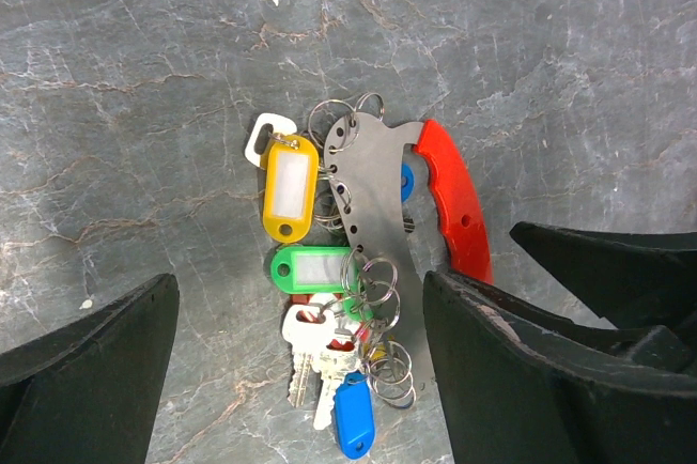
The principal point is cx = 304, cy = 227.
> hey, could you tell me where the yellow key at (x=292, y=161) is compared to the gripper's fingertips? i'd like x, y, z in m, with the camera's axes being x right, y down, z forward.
-0.003, -0.047, 0.050
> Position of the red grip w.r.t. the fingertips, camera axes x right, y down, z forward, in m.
0.090, -0.020, 0.108
